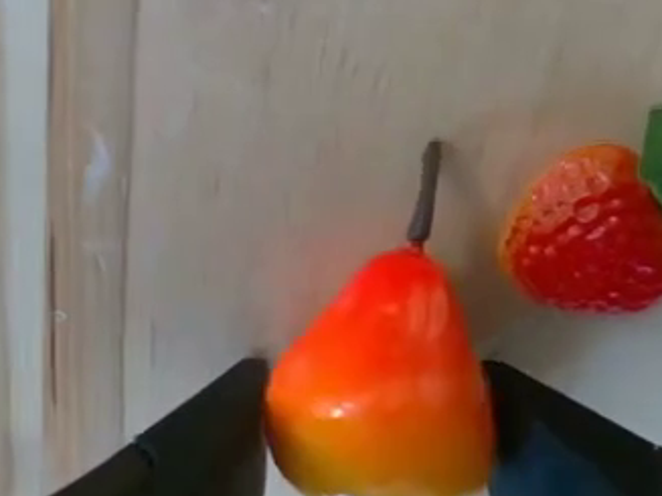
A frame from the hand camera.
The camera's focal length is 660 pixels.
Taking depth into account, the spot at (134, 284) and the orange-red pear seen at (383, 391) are 4.3 cm apart.
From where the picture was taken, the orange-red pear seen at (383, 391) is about 8.2 cm away.
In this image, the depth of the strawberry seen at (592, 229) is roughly 8.2 cm.
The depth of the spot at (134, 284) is 10.0 cm.
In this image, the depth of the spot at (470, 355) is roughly 8.9 cm.
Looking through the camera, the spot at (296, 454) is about 8.6 cm away.
